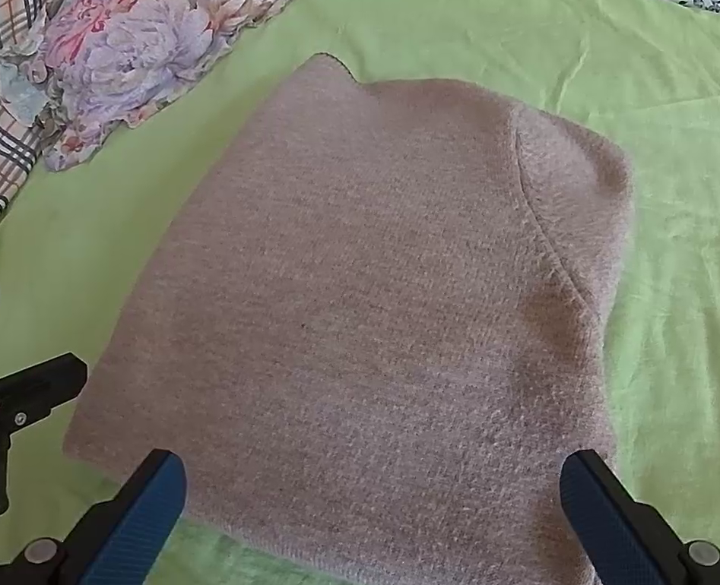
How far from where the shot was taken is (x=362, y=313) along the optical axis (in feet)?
0.572

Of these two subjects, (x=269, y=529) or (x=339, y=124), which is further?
(x=339, y=124)

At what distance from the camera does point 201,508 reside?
0.484ft

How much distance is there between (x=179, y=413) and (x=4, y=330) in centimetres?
24.3

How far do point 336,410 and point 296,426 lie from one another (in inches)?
0.60

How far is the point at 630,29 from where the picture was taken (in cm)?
32.3

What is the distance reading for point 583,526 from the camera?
89 mm

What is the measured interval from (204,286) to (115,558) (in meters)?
0.138

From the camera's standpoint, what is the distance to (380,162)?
22.5cm

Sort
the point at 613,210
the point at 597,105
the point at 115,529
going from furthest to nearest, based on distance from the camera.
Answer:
the point at 597,105
the point at 613,210
the point at 115,529

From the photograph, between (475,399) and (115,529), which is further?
(475,399)

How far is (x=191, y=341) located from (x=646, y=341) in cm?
20.3

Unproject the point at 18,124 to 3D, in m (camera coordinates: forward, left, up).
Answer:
(0.438, 0.421, 0.216)

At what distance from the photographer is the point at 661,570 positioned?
5.8cm

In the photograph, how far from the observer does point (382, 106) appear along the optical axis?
0.280 m

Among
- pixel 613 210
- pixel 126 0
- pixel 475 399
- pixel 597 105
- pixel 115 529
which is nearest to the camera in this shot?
pixel 115 529

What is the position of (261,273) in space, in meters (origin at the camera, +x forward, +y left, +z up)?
(0.192, 0.041, 0.008)

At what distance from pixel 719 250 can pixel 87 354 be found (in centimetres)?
38.4

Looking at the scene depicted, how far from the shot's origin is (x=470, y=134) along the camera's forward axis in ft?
0.762

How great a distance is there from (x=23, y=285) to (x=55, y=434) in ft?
0.565

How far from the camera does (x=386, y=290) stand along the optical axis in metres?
0.178

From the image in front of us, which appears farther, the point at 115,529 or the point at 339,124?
the point at 339,124

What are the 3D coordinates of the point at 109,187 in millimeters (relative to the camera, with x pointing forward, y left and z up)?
(379, 229, 100)
